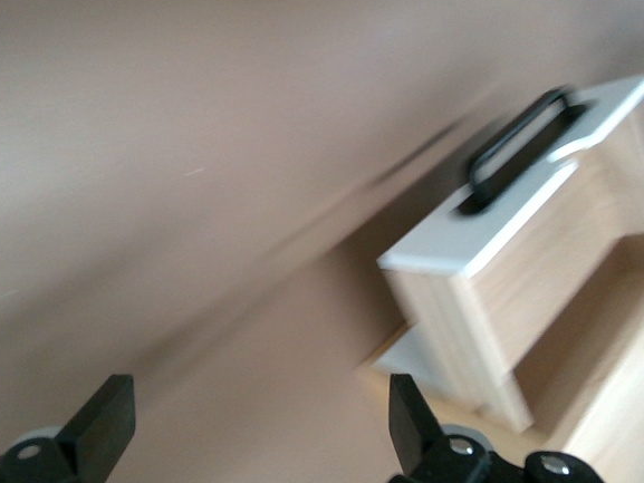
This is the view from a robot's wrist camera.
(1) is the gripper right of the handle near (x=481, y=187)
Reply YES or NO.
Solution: NO
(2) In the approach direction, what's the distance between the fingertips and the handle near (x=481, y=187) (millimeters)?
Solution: about 186 mm
